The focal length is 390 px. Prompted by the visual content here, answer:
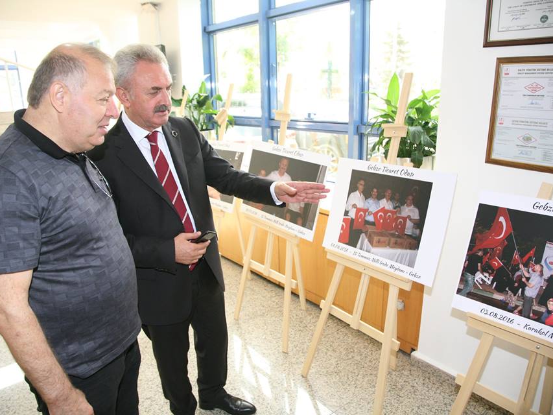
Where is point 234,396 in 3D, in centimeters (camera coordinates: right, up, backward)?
(-22, -100, -206)

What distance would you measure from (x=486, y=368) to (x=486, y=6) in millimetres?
1752

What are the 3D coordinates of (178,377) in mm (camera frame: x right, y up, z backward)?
(-439, -760, -1746)

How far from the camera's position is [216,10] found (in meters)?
4.54

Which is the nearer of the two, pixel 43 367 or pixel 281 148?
pixel 43 367

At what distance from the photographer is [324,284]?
294cm

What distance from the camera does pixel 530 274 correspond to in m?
1.41

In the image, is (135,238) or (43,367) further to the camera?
(135,238)

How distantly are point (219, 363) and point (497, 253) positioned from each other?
1331mm

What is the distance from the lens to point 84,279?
3.62 feet

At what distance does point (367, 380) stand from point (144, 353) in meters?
1.42

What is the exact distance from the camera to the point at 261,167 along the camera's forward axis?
249 centimetres

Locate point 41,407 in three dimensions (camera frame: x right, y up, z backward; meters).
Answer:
(-0.75, -0.63, -1.22)

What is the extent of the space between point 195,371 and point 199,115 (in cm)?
273

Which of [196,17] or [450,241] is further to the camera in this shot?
[196,17]

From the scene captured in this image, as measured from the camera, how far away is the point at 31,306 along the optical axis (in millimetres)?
1066

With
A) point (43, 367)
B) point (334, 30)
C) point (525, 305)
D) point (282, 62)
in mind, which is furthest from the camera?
point (282, 62)

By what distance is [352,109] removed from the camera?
10.3ft

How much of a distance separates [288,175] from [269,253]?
29.0 inches

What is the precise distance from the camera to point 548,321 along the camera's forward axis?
1.36m

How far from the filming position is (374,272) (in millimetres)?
1885

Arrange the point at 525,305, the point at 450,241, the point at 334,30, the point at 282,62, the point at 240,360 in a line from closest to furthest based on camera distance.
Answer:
the point at 525,305, the point at 450,241, the point at 240,360, the point at 334,30, the point at 282,62

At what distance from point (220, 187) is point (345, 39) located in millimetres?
1972
